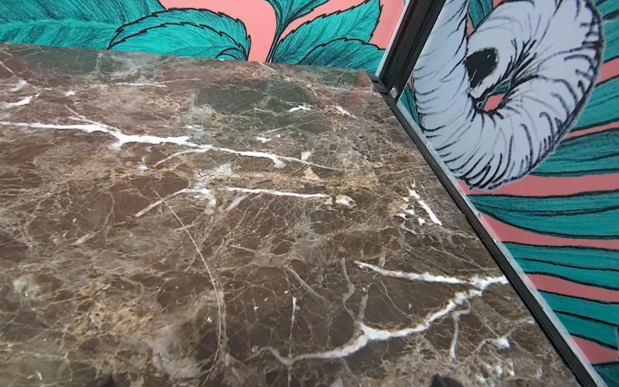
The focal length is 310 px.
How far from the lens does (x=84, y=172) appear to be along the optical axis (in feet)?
0.697

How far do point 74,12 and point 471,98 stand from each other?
1.480ft

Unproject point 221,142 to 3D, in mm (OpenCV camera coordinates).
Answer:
(-80, -41, 272)

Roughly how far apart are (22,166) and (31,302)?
0.108 metres

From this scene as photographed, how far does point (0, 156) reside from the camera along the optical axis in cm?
20.3

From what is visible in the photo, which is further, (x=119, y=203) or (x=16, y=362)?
(x=119, y=203)

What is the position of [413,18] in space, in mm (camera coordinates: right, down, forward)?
(126, -205, 432)

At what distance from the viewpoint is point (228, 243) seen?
20.5 centimetres

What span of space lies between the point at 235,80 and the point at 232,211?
180 mm

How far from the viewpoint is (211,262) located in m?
0.192

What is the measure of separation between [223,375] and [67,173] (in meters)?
0.176

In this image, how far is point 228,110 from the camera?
30.6cm

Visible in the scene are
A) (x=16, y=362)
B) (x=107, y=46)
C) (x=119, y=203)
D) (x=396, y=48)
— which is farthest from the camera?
(x=396, y=48)

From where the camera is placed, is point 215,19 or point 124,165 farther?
point 215,19

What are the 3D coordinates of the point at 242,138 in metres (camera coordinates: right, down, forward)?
(-0.063, -0.046, 0.283)

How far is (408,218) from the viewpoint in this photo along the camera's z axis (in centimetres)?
26.7

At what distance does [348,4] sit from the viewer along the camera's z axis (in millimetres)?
418

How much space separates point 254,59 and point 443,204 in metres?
0.294

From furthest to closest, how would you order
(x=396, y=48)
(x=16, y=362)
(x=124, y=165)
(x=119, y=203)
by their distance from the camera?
(x=396, y=48)
(x=124, y=165)
(x=119, y=203)
(x=16, y=362)

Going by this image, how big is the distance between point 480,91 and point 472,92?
0.40 inches

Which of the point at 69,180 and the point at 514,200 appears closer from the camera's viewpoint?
the point at 69,180

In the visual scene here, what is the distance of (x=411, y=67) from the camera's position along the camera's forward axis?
46.4 cm

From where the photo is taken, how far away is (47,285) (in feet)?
0.509
